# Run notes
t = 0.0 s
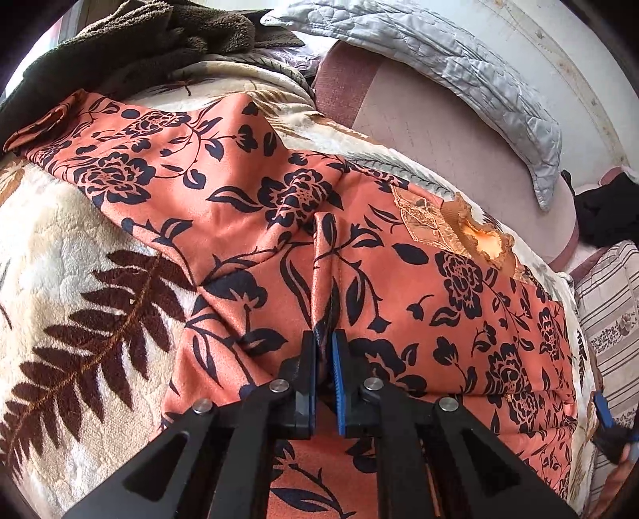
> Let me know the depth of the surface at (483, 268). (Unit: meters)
0.216 m
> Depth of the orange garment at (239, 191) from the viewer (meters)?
0.145 m
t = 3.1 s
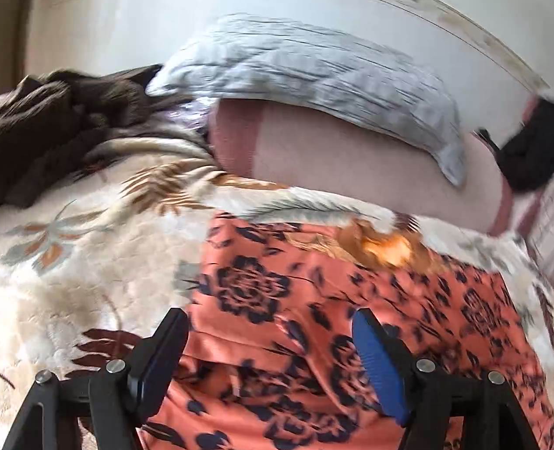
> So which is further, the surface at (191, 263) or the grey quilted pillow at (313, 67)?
The grey quilted pillow at (313, 67)
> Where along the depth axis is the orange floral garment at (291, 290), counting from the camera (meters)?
0.249 m
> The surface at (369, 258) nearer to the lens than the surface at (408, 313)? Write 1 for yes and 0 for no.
0
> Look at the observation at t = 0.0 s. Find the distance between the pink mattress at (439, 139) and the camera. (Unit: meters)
0.355 m
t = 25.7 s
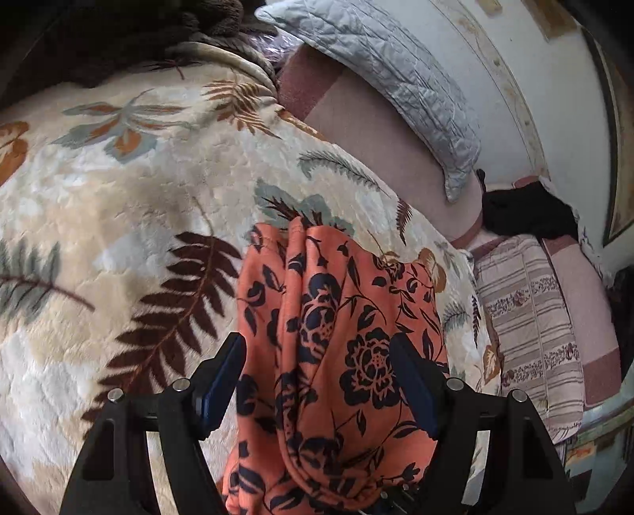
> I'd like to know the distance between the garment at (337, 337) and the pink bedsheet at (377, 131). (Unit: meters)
0.484 m
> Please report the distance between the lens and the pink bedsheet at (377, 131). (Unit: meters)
0.465 m
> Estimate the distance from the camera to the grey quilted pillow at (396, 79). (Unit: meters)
0.327 m
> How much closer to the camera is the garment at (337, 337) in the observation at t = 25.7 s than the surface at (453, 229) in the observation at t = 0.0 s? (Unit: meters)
0.076 m
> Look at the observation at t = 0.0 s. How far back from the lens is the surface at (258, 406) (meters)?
0.069 m
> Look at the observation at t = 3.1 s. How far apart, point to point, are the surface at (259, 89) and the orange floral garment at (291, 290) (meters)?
0.329 m
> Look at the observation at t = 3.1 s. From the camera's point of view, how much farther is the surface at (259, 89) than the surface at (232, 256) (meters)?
0.143 m
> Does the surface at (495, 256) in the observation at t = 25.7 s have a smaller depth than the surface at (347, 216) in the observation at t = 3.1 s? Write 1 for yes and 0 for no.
0
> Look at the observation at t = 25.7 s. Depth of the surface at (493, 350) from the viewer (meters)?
0.611 m
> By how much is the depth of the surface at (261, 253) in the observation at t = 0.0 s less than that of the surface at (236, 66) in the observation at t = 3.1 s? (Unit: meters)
0.252 m
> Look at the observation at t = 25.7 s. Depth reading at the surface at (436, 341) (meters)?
0.237 m
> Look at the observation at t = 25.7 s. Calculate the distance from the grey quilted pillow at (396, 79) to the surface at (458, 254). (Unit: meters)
0.615 m
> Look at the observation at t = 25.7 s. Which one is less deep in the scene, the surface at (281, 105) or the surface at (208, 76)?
The surface at (208, 76)
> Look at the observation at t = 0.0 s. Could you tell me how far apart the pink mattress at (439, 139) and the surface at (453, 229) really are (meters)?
0.234 m
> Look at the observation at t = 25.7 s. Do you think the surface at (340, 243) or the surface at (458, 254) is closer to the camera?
The surface at (340, 243)
